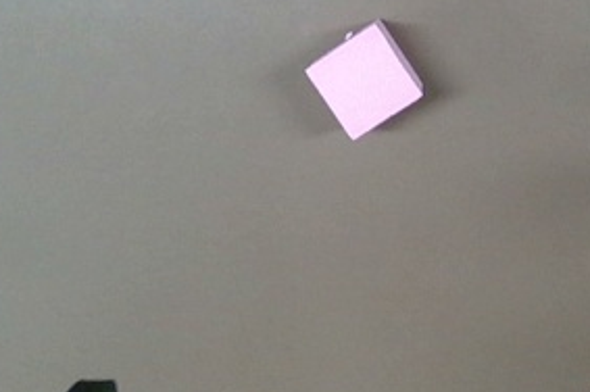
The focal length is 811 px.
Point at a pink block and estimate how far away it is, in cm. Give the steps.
Pixel: (365, 80)
Edges: (325, 105), (404, 54)
Apparent size = sqrt((404 - 325)^2 + (105 - 54)^2) = 94 px
Actual size: about 6.5 cm
Depth = focal length * actual size / apparent size = 811 * 6.5 / 94 = 56.1 cm
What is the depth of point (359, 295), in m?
0.653
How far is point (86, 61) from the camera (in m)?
0.623
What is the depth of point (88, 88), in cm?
62.7
